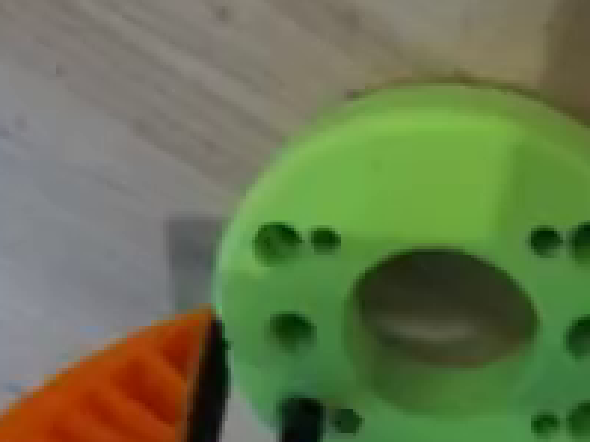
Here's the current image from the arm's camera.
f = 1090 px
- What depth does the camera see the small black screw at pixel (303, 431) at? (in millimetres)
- ~208 millimetres
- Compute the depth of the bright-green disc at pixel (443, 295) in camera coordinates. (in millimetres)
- ~221 millimetres
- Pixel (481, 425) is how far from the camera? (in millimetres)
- ~213 millimetres
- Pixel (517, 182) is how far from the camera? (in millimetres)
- ~188 millimetres
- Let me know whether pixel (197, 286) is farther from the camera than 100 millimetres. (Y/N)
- Y
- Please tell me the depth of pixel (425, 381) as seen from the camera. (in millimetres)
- ~220 millimetres
